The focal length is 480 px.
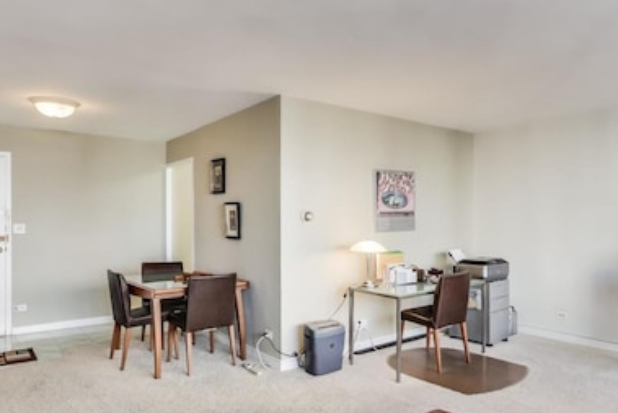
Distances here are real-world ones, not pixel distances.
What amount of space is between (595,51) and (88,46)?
3.19 m

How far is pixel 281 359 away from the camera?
4095 mm

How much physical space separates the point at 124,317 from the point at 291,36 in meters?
2.80

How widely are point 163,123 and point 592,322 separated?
4928 millimetres

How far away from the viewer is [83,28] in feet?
9.35

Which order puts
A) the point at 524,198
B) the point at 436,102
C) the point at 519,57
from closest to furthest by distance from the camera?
the point at 519,57
the point at 436,102
the point at 524,198

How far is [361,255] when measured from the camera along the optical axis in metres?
4.67

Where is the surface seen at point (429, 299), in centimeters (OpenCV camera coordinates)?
(128, 99, 487)

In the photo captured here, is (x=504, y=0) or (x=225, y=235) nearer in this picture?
(x=504, y=0)

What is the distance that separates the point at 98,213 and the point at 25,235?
0.81 m

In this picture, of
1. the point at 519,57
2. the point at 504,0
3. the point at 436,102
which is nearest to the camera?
the point at 504,0

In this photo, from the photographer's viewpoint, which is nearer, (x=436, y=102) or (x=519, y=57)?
(x=519, y=57)

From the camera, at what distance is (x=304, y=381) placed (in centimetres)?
378

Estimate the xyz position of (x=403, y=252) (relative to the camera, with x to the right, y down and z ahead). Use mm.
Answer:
(1017, 494, 4979)

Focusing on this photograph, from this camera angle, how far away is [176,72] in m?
3.60

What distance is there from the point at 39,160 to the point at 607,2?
5743mm

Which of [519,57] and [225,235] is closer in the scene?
[519,57]

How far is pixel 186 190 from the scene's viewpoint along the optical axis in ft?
22.0

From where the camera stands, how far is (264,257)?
436cm

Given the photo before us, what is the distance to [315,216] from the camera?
4355mm

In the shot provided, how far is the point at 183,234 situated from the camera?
21.9 ft

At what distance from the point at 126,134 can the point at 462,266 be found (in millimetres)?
4291

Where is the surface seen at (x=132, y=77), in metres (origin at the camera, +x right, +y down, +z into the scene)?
(-1.30, -0.95, 3.74)
